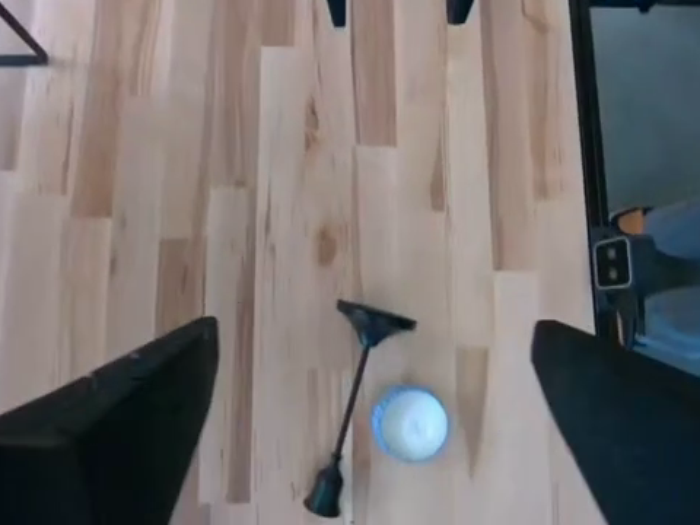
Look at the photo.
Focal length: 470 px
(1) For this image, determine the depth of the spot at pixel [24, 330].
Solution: 41 cm
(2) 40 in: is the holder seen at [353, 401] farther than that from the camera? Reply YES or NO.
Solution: NO
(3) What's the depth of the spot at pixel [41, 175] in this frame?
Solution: 43 cm
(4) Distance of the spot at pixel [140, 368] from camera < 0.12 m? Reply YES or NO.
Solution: YES
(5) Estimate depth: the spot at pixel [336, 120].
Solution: 47 cm
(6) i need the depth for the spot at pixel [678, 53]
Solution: 158 cm
